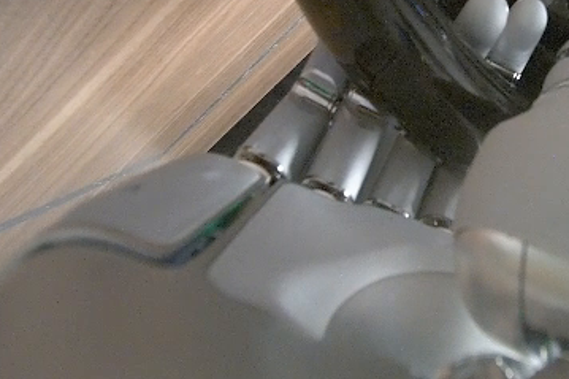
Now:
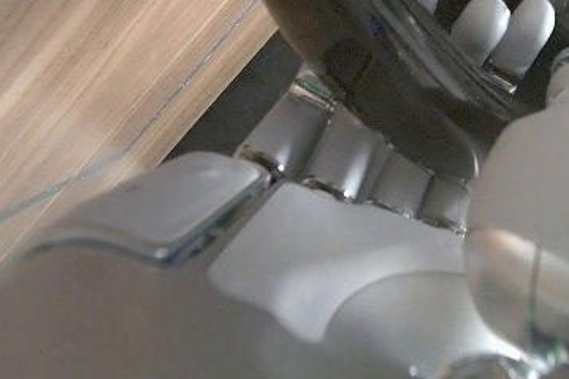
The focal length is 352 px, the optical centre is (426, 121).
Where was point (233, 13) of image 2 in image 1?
[273, 35]
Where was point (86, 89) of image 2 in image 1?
[138, 97]
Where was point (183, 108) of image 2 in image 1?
[219, 117]
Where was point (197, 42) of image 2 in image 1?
[238, 59]
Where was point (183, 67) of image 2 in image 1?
[223, 80]
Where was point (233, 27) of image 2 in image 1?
[272, 47]
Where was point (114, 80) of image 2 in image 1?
[163, 90]
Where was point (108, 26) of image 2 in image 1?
[164, 44]
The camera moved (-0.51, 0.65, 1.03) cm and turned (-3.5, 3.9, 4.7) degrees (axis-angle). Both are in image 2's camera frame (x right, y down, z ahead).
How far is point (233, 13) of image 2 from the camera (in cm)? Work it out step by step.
In image 1: (273, 35)
Lens distortion: small, but non-square pixels can throw off triangulation
Depth by eye: about 41.4 cm
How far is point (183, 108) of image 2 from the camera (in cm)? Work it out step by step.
In image 1: (219, 117)
Lens distortion: small
Corrected for the turn = (219, 117) rotated by (3.5, -3.9, -4.7) degrees = (185, 114)
Disparity in y = 114 - 108 = 6 px, too small to triangulate
Depth by eye: about 53.6 cm
